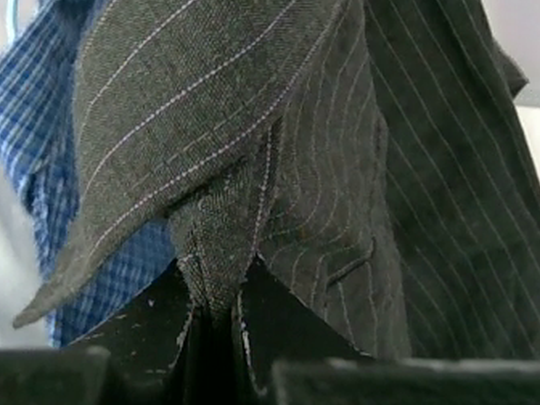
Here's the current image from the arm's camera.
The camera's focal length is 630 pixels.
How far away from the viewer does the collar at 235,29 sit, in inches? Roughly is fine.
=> Its depth is about 4in.
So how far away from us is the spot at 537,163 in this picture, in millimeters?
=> Roughly 673mm from the viewpoint.
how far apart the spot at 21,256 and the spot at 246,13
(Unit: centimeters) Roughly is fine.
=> My estimate is 41cm.
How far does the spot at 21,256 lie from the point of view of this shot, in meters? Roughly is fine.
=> 0.46m or so.
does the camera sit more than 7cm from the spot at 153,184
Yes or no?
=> Yes
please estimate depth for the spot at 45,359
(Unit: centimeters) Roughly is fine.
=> The spot at 45,359 sits about 3cm away.
